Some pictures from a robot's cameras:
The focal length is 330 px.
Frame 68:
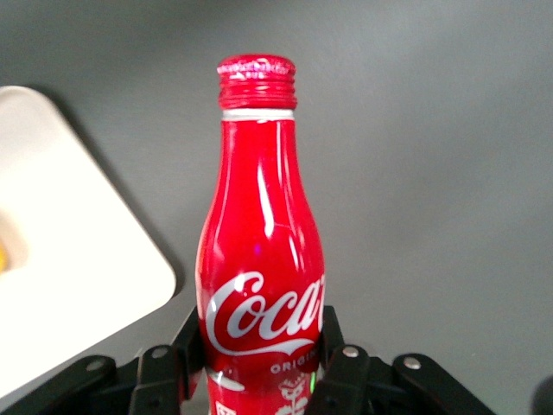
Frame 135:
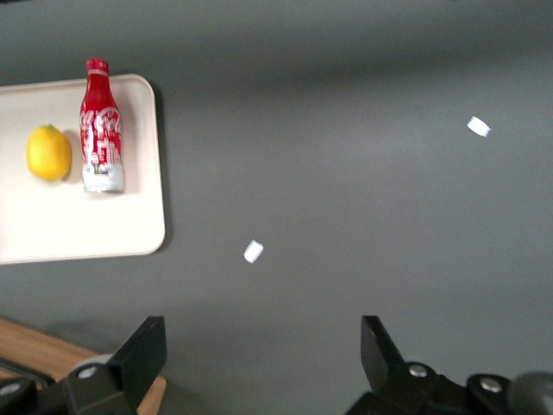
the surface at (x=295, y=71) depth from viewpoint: 49.6 cm
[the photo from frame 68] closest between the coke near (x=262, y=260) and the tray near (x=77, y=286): the coke
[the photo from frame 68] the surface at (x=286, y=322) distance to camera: 11.5 cm
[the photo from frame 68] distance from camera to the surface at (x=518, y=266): 39.8 cm
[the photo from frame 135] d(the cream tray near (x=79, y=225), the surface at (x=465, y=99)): 61.1 cm
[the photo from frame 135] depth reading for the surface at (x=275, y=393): 49.8 cm
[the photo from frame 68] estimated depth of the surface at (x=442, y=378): 9.2 cm
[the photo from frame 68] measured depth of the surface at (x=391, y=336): 41.1 cm
